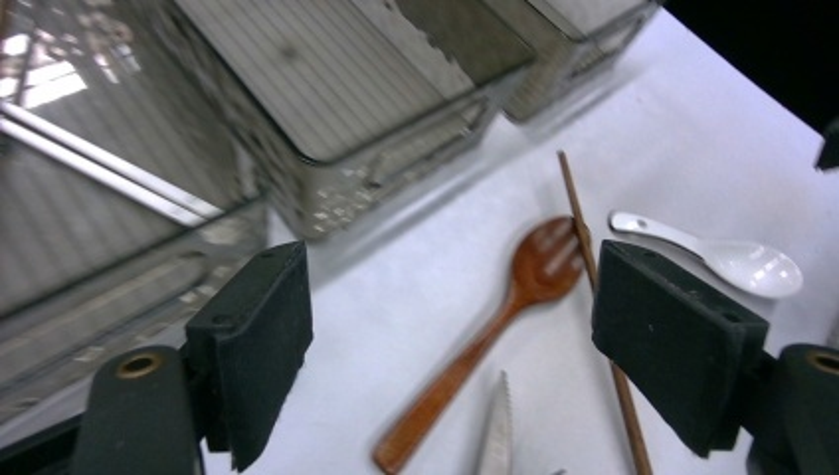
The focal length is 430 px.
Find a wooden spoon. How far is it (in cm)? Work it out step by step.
Location: (537, 274)
Edges: (374, 448), (576, 232)
Apparent size = sqrt((576 - 374)**2 + (448 - 232)**2) = 296 px
Actual size ~ 16.8 cm
Depth = focal length * actual size / apparent size = 430 * 16.8 / 296 = 24.4 cm
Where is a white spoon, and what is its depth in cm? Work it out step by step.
Location: (709, 248)
Edges: (614, 212), (800, 286)
Apparent size = sqrt((800 - 614)**2 + (286 - 212)**2) = 200 px
Actual size ~ 13.4 cm
Depth = focal length * actual size / apparent size = 430 * 13.4 / 200 = 28.8 cm
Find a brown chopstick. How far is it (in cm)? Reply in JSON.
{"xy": [586, 250], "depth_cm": 26.3}
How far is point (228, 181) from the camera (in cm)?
23.8
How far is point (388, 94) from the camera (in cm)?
29.9
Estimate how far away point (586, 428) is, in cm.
23.0
